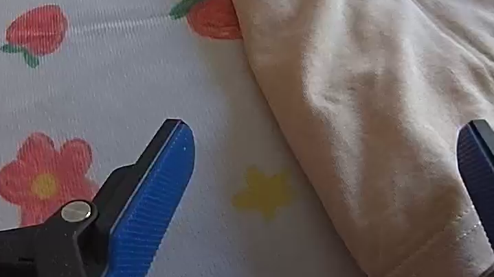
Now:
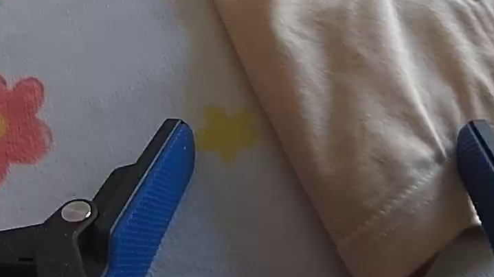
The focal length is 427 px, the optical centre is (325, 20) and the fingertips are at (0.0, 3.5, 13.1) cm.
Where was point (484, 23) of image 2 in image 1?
out of view
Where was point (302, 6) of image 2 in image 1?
[333, 73]
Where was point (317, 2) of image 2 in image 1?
[347, 68]
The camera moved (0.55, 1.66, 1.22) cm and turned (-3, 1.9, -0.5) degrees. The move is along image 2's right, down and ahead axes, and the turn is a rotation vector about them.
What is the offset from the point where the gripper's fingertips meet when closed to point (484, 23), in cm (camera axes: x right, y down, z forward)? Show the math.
In image 1: out of view, so can't triangulate
Depth by eye ≈ 14.8 cm
Right of the camera ≈ 5.8 cm
Down from the camera ≈ 0.1 cm
From the fingertips = (right, down, depth) - fingertips = (5.8, 0.1, 14.8) - (0.0, 3.5, 13.1) = (5.8, -3.4, 1.7) cm
Between the fingers? no
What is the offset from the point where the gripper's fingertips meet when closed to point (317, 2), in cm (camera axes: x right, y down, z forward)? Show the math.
In image 1: (347, 68)
Lens distortion: small
Corrected for the turn = (347, 68) rotated by (3, -1.9, 0.5) degrees = (332, 46)
Disparity in y = 46 - 2 = 44 px
Pixels from centre = 46 - 20 = 26 px
Depth = (focal length · move down - pixels from centre · move ahead) / disparity = (427 · 1.66 - 26 · 1.22) / 44 = (708.82 - 31.72) / 44 = 677.1 / 44 = 15.4 cm
Right of the camera = (x - centre x) · depth / focal length = (317 - 325) · 15.4 / 427 = -0.3 cm
Down from the camera = (y - centre y) · depth / focal length = (2 - 20) · 15.4 / 427 = -0.6 cm
From the fingertips = (right, down, depth) - fingertips = (-0.3, -0.6, 15.4) - (0.0, 3.5, 13.1) = (-0.3, -4.1, 2.3) cm
Between the fingers? no
